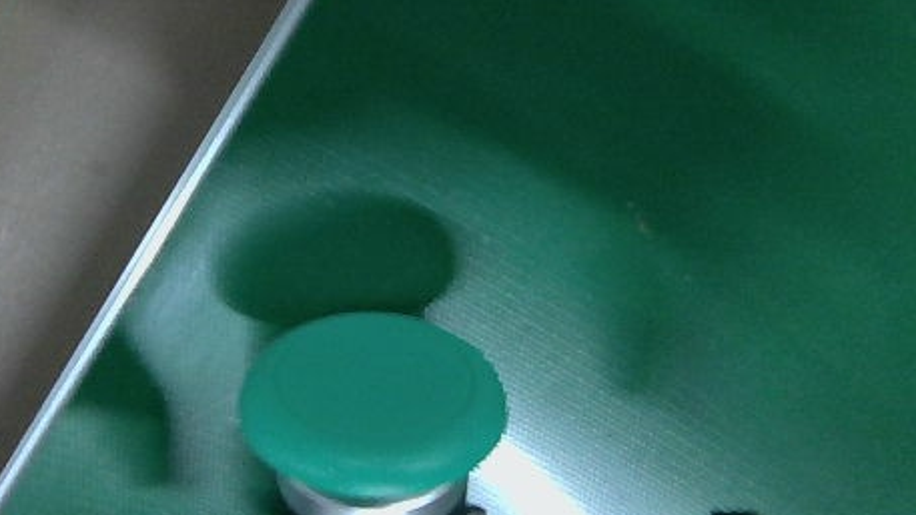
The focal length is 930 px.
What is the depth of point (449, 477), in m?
0.127
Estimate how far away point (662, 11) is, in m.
0.139
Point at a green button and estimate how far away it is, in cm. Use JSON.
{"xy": [363, 403], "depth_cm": 13.2}
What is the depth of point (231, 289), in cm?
14.6
